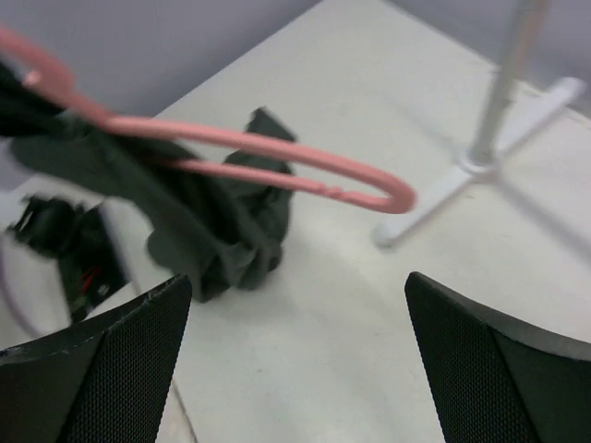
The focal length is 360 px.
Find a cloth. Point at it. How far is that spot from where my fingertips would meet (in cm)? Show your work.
Where the fingertips would meet: pixel (299, 271), depth ≈ 14.9 cm
Cloth: pixel (220, 228), depth ≈ 41.4 cm
Forward = object depth − fingertip depth = 41.4 − 14.9 = 26.5 cm
Right of the fingertips ≈ -9.3 cm
Down from the fingertips ≈ -1.7 cm
Total distance = √(forward² + right² + down²) = √(26.5² + (-9.3)² + (-1.7)²) = 28.1 cm
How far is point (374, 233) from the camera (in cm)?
52.7
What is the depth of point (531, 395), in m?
0.068
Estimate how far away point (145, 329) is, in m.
0.105
